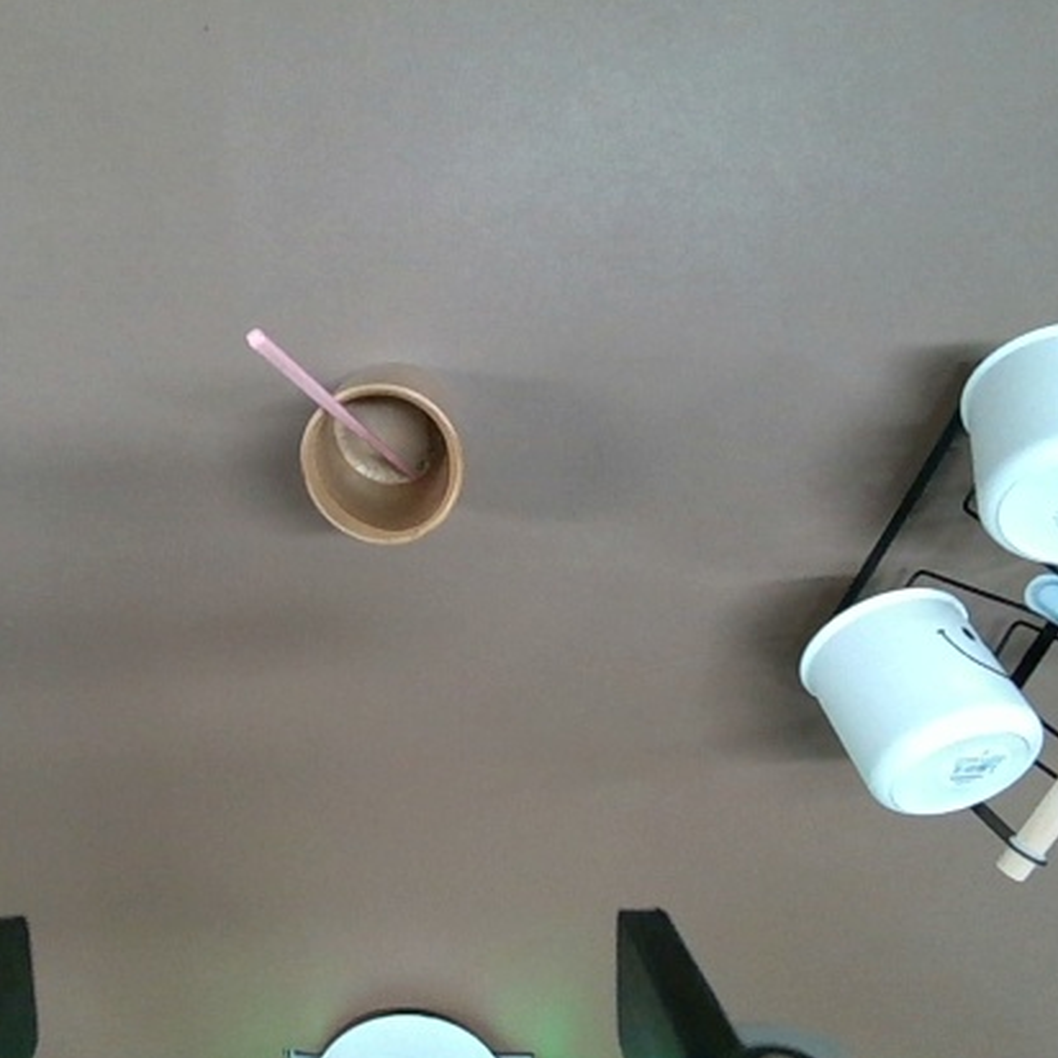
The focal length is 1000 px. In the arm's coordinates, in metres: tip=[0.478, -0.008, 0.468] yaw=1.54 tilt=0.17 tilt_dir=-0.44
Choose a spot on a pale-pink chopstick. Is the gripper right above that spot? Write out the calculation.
Pale-pink chopstick: at (322, 396)
Spot straight below the gripper: (419, 466)
Gap right in the picture ≈ -0.047 m
Gap up in the picture ≈ 0.050 m
Picture right, in the arm's axes = (cos(yaw), sin(yaw)) = (cos(1.54), sin(1.54)) = (0.031, 1.000)
Picture up, in the arm's axes = (-sin(yaw), cos(yaw)) = (-1.000, 0.031)
Move = gap right × picture right + gap up × picture up = -0.047 × (0.031, 1.000) + 0.050 × (-1.000, 0.031) = (-0.051, -0.045) m
New position = tip + move = (0.478, -0.008) + (-0.051, -0.045) = (0.427, -0.053) m
Distance to move = √((-0.051)² + (-0.045)²) = 0.068 m
Lined up (within 0.02 m)? 0.068 ≥ 0.02, so no
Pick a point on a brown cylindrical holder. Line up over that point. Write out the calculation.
Brown cylindrical holder: at (378, 504)
Spot straight below the gripper: (419, 466)
Gap right in the picture ≈ -0.023 m
Gap up in the picture ≈ -0.020 m
Picture right, in the arm's axes = (cos(yaw), sin(yaw)) = (cos(1.54), sin(1.54)) = (0.031, 1.000)
Picture up, in the arm's axes = (-sin(yaw), cos(yaw)) = (-1.000, 0.031)
Move = gap right × picture right + gap up × picture up = -0.023 × (0.031, 1.000) + (-0.020) × (-1.000, 0.031) = (0.019, -0.024) m
New position = tip + move = (0.478, -0.008) + (0.019, -0.024) = (0.497, -0.032) m
Distance to move = √(0.019² + (-0.024)²) = 0.031 m
Lined up before moving (within 0.02 m)? 0.031 ≥ 0.02, so no
